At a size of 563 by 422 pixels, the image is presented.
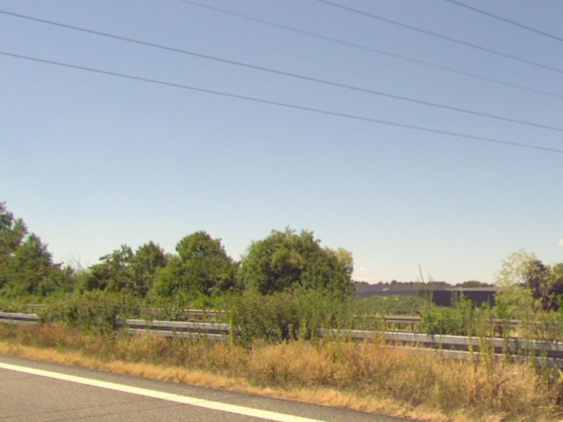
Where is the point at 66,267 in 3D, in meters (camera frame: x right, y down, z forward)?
(-21.77, 5.89, 80.97)

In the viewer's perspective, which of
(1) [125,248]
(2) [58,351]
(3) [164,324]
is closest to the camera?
(3) [164,324]

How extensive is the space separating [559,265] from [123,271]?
2467 inches

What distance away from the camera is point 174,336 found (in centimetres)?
1477

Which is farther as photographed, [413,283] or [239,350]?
[239,350]

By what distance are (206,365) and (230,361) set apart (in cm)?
49

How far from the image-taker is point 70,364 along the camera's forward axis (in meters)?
15.1

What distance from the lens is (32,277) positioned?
84.0 metres

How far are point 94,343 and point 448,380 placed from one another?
10.2 metres

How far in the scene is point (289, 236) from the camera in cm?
5161

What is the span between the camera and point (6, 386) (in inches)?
475

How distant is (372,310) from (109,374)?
541cm

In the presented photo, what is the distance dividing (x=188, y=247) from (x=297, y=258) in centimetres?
1579

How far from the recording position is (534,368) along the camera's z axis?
7802 millimetres

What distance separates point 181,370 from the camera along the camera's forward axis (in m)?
13.1

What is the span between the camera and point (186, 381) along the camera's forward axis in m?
11.7

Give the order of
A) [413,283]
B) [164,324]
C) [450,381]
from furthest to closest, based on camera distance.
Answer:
[164,324] > [413,283] > [450,381]

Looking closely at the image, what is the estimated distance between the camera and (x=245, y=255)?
56704mm

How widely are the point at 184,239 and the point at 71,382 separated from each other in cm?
5033

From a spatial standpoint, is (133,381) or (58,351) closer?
(133,381)

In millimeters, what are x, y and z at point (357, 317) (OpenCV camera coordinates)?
(1168, 1595, 11037)

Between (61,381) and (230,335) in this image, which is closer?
(61,381)

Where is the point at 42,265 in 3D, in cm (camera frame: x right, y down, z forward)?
(-2552, 608, 8613)
